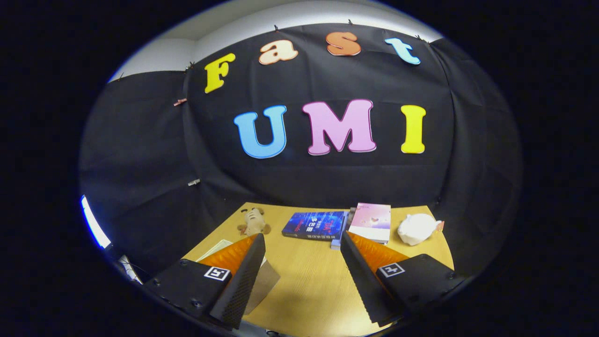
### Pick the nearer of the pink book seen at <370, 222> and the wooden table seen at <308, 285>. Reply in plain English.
Measured from the camera, the closer of the pink book seen at <370, 222> and the wooden table seen at <308, 285> is the wooden table.

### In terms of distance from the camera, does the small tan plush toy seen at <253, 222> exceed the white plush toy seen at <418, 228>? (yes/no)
yes

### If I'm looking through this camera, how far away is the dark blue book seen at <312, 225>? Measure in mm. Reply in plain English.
The dark blue book seen at <312, 225> appears at a camera distance of 631 millimetres.

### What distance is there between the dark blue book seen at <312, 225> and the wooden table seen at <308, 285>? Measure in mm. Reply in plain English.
Going straight from the dark blue book seen at <312, 225> to the wooden table seen at <308, 285> covers 304 millimetres.

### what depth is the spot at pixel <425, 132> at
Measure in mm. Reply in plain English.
The camera is separated from the spot at pixel <425, 132> by 646 millimetres.

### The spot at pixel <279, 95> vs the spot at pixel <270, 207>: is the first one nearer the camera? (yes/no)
yes

